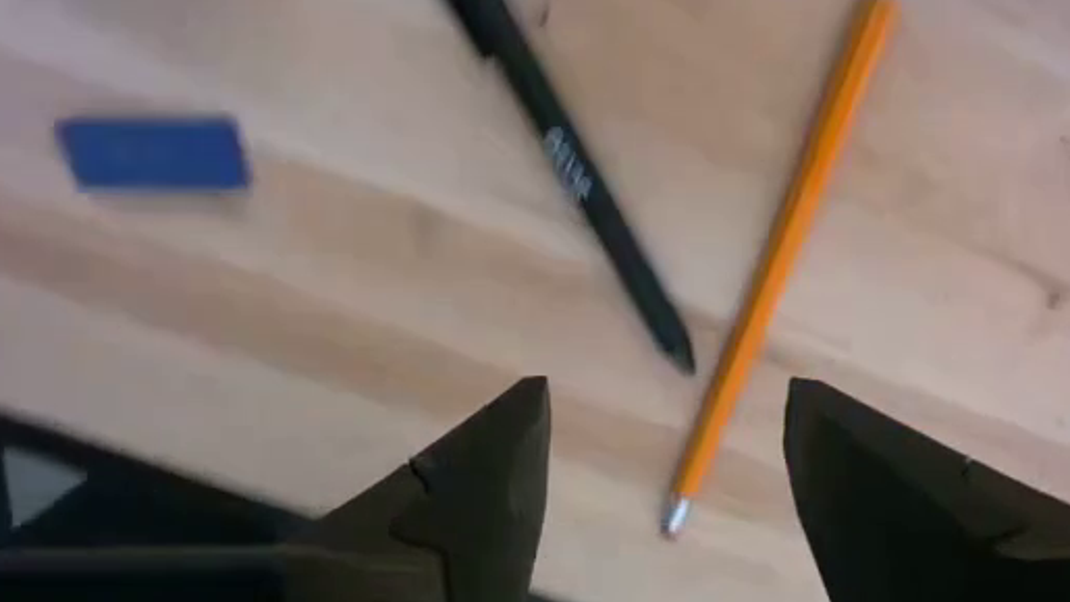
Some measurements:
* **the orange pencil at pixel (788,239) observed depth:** 18.2 cm
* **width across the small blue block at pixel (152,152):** 2.1 cm
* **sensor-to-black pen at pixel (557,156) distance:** 17.3 cm
